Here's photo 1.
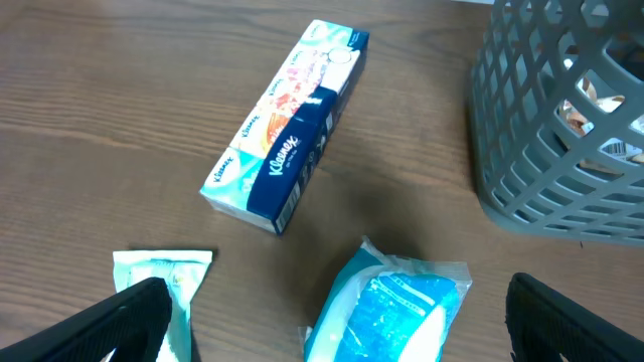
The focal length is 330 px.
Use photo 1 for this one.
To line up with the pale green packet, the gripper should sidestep left.
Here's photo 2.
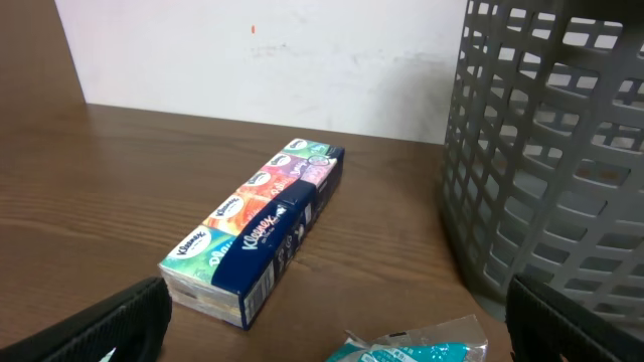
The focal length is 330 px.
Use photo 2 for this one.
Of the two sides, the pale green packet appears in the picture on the right.
